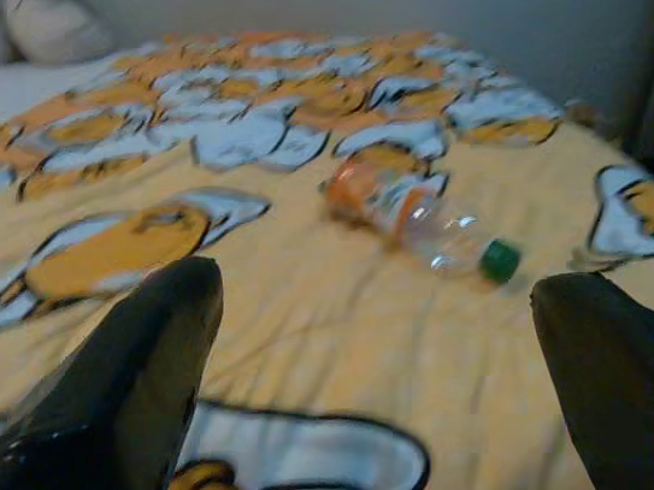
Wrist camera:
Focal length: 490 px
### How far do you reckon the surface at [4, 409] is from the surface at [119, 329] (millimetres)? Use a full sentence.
A straight line from the surface at [4, 409] to the surface at [119, 329] would be 318 mm long.

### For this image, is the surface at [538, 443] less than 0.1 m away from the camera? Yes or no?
no

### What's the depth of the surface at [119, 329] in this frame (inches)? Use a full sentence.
The surface at [119, 329] appears at a camera distance of 2.8 in.

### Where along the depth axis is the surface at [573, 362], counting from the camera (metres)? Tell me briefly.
The surface at [573, 362] is at a depth of 0.088 m.

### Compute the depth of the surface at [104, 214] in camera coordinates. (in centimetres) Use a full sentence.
From the viewpoint of this photo, the surface at [104, 214] is 48.4 cm away.

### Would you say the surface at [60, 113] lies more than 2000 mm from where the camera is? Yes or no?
no

